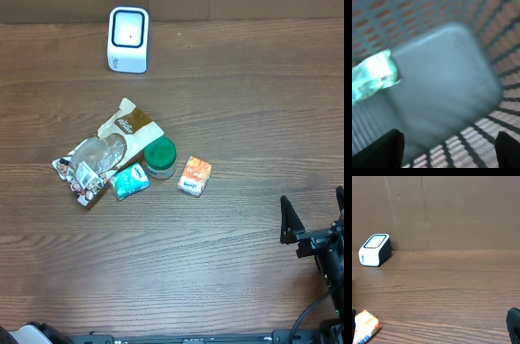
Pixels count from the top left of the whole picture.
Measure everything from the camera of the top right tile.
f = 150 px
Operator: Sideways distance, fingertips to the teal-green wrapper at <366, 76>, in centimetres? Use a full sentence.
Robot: The left-right offset of the teal-green wrapper at <366, 76> with respect to the end effector is 16.5 centimetres left.
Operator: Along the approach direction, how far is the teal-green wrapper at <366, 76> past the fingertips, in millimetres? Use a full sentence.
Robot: The approach depth from the fingertips to the teal-green wrapper at <366, 76> is about 207 millimetres.
